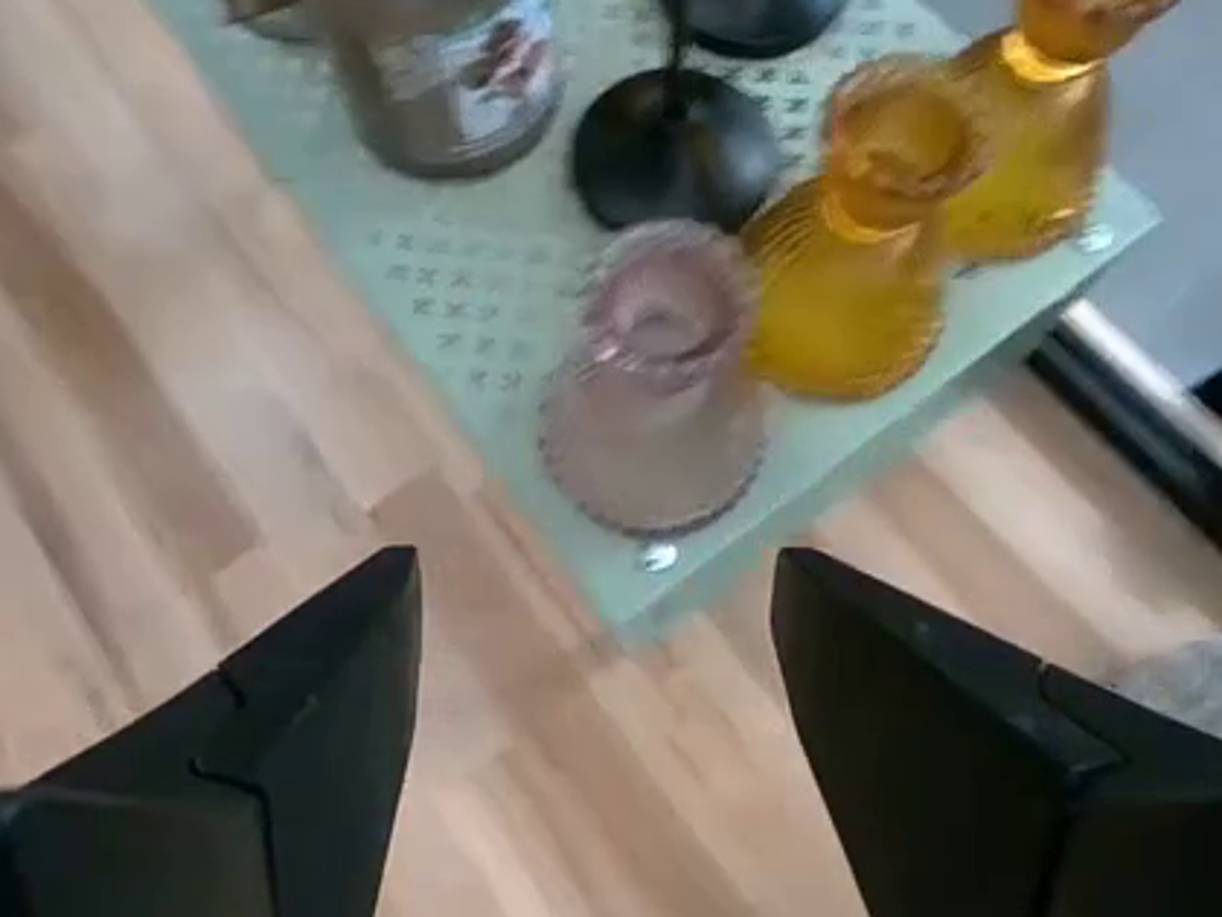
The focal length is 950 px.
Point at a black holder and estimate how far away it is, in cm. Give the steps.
Pixel: (676, 158)
Endpoints: (617, 84), (768, 183)
Size in the image = √((768 - 617)² + (183 - 84)²) = 181 px
Real size ≈ 6.1 cm
Depth = focal length × real size / size in the image = 950 × 6.1 / 181 = 32.0 cm
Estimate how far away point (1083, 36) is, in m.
0.228
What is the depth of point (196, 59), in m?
0.351
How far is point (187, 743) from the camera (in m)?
0.062
